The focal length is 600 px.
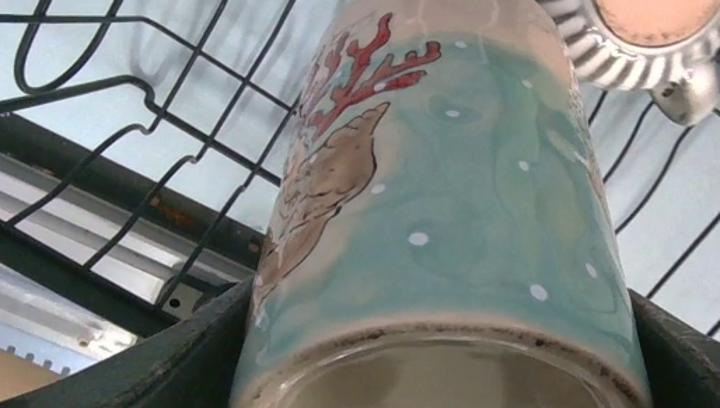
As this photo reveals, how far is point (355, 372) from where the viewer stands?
9.6 cm

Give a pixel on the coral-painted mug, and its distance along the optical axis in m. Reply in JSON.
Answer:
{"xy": [447, 196], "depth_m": 0.099}

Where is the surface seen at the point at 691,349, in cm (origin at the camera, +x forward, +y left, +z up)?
(9.0, -5.4, -2.4)

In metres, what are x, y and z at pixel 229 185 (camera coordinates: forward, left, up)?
(0.358, 0.072, 0.010)

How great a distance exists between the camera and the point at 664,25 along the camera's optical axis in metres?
0.225

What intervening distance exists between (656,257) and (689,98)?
0.146m

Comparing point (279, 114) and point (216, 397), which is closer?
point (216, 397)

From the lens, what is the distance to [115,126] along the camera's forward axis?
0.349 m

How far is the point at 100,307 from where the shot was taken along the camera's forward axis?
0.213 metres

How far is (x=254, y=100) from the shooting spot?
342 mm

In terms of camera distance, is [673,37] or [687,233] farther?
[687,233]

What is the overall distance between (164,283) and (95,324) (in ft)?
0.161

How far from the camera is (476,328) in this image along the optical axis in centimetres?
8.1

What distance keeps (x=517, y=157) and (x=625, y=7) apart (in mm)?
153

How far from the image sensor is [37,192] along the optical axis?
36.5 centimetres

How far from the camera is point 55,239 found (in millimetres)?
372

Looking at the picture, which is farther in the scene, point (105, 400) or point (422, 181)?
point (422, 181)

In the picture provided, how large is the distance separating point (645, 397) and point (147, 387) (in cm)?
7.3
